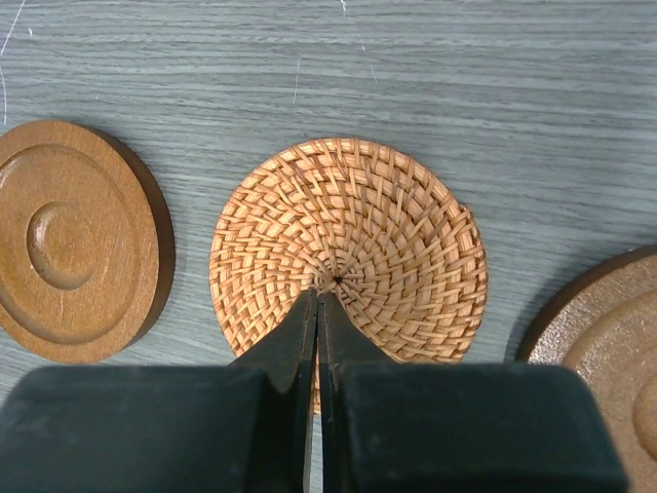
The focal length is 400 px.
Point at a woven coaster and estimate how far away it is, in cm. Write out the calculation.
Position in the image: (343, 216)
Endpoints: (212, 243), (483, 254)
Span in the image = √((483 − 212)² + (254 − 243)²) = 271 px
Real span ≈ 10.2 cm
Distance from the camera = focal length × real span ÷ span in the image = 400 × 10.2 ÷ 271 = 15.1 cm
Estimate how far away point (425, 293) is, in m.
0.14
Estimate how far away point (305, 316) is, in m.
0.11
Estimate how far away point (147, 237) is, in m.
0.17
